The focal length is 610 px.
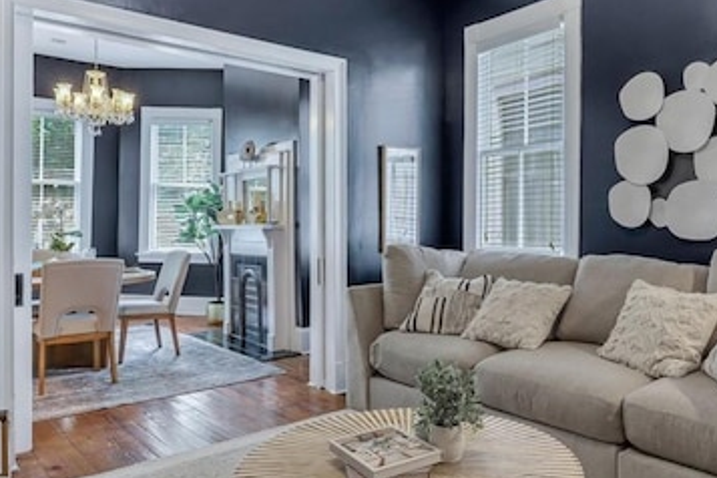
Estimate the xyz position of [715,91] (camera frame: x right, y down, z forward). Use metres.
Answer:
(1.91, -0.79, 3.00)

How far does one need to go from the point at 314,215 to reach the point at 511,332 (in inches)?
74.3

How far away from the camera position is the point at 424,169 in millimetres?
4765

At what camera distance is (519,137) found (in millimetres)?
4273

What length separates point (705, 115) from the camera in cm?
304

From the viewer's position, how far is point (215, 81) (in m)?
8.10

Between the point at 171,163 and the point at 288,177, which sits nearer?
the point at 288,177

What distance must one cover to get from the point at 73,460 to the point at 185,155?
5409 millimetres

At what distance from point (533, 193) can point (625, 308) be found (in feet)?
5.11

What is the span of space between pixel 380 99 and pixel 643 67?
189cm

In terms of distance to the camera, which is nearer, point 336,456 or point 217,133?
point 336,456

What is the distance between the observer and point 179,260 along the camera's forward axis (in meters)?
5.50

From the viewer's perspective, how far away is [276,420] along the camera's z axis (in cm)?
375

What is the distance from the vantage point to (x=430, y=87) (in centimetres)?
478

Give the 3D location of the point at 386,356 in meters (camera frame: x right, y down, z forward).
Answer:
(0.17, 0.66, 3.45)

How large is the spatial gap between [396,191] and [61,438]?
2599mm

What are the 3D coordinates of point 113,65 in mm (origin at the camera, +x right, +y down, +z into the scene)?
(-2954, -2147, 7887)

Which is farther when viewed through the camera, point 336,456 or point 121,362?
point 121,362

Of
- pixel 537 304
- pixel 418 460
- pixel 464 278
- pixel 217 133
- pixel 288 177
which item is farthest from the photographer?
pixel 217 133

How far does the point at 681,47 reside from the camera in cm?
320

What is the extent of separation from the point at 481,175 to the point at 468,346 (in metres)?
1.83

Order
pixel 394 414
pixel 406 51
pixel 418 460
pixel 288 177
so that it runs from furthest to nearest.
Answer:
pixel 288 177
pixel 406 51
pixel 394 414
pixel 418 460

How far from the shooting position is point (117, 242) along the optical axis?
8120 millimetres
